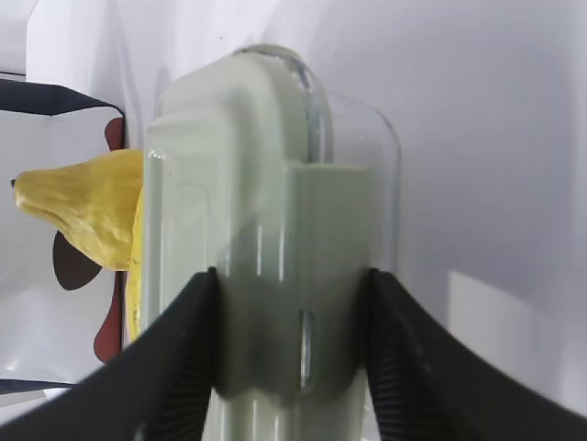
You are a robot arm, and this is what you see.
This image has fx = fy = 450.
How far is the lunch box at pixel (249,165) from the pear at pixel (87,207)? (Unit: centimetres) 16.9 centimetres.
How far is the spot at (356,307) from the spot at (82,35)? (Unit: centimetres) 49.8 centimetres.
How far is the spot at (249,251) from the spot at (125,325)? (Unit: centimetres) 31.1 centimetres.
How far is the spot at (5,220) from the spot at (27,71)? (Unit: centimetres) 61.0 centimetres.
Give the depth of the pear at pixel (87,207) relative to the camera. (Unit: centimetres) 24.7 centimetres.
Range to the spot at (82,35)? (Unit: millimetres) 490 millimetres.
